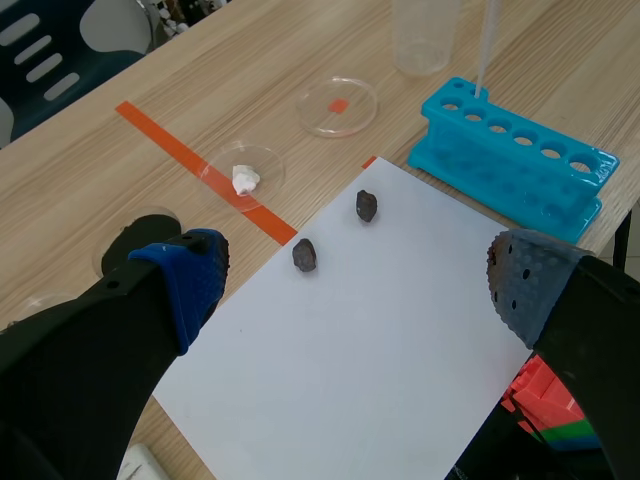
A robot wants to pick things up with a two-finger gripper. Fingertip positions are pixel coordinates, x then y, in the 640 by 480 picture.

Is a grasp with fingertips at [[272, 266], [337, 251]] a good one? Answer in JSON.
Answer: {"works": true}

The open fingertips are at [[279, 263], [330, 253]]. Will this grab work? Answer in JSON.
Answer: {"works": true}

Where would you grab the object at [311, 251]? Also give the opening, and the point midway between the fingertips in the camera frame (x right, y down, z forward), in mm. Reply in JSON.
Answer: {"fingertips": [[282, 264], [327, 252]], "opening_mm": 40, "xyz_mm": [-16, 10, 347]}

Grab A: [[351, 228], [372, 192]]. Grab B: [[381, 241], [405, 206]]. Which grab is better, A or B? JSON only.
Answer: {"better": "A", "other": "misses"}

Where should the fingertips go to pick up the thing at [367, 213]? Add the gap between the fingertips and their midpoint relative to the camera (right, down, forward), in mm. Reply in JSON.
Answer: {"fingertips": [[345, 212], [388, 210]], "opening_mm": 40, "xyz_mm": [40, -33, 365]}

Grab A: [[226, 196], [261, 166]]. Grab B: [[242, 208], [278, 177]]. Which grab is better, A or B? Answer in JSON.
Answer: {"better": "A", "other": "misses"}

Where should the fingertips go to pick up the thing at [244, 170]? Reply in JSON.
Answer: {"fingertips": [[225, 185], [269, 177]]}

